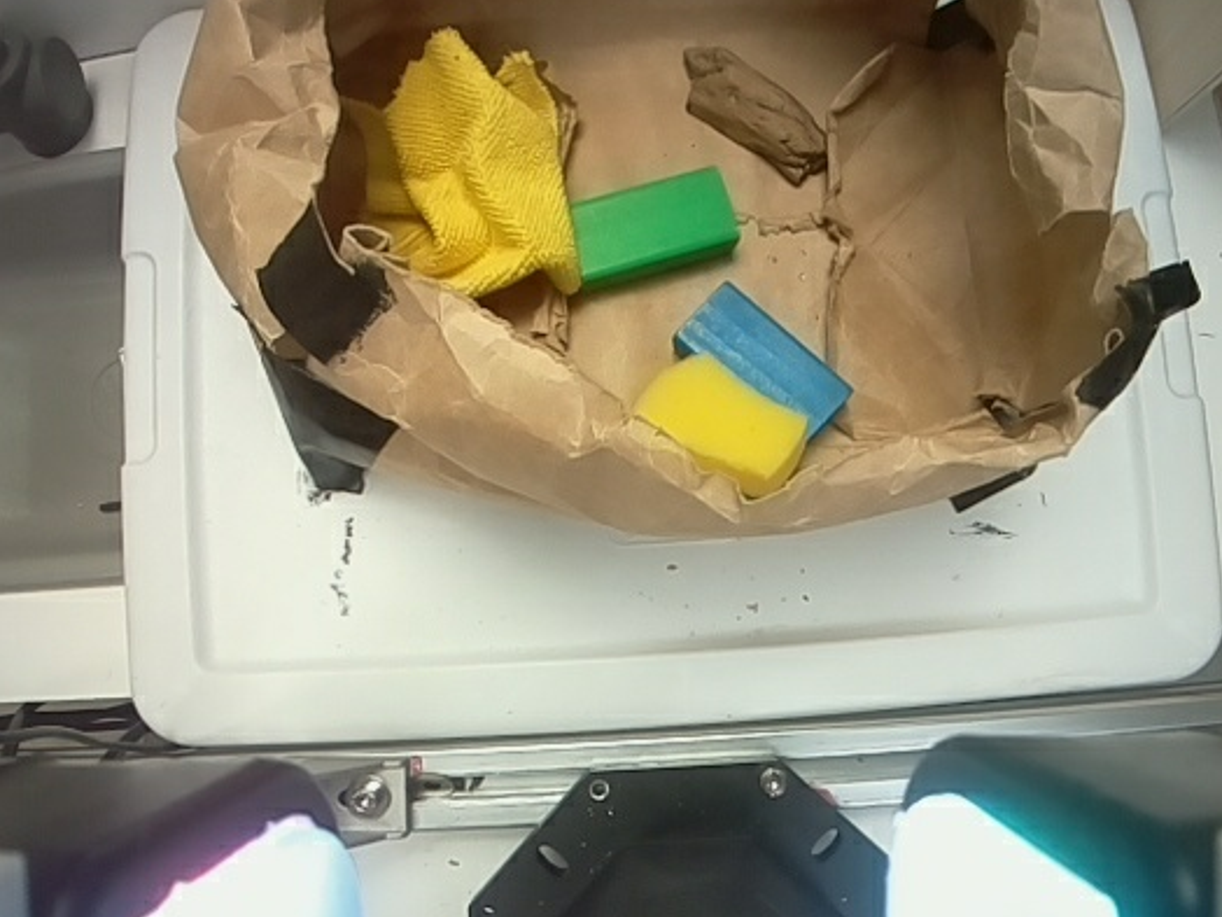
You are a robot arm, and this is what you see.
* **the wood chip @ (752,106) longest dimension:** 7 centimetres
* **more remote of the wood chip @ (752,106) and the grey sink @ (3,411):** The grey sink
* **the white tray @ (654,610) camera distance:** 28 centimetres
